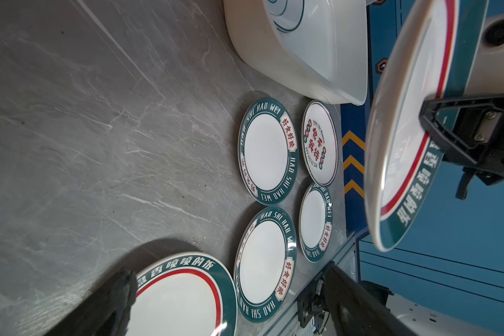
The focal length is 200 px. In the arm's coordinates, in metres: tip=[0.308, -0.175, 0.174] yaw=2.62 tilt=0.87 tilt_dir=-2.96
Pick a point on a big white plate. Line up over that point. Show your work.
Big white plate: pixel (184, 308)
Spot straight below the gripper: (126, 223)
Error right in the picture ≈ 0.069 m
Error up in the picture ≈ -0.109 m
Picture right, in the arm's axes = (cos(yaw), sin(yaw)) = (cos(2.62), sin(2.62)) = (-0.867, 0.498)
Picture up, in the arm's axes = (-sin(yaw), cos(yaw)) = (-0.498, -0.867)
Move = error right × picture right + error up × picture up = 0.069 × (-0.867, 0.498) + (-0.109) × (-0.498, -0.867) = (-0.006, 0.129) m
New position = tip + move = (0.308, -0.175) + (-0.006, 0.129) = (0.302, -0.046) m
Length of the move = √((-0.006)² + 0.129²) = 0.129 m
Lined up to begin with (within 0.02 m)? 0.129 ≥ 0.02, so no
